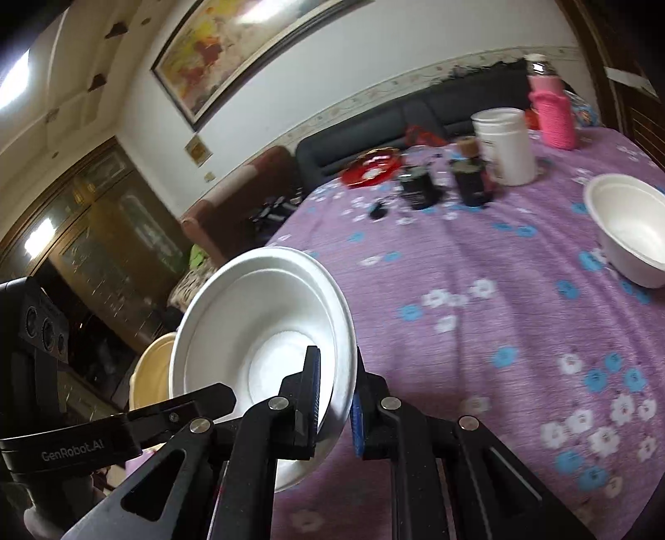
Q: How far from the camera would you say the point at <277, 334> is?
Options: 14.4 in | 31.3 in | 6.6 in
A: 6.6 in
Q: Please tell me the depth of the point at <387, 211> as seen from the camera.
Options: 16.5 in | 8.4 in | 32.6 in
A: 16.5 in
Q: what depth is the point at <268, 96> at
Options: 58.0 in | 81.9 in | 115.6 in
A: 58.0 in
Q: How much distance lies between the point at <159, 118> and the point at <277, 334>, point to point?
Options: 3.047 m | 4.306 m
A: 3.047 m
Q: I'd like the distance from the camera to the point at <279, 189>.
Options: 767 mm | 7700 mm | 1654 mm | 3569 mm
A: 1654 mm
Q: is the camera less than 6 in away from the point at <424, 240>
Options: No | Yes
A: No
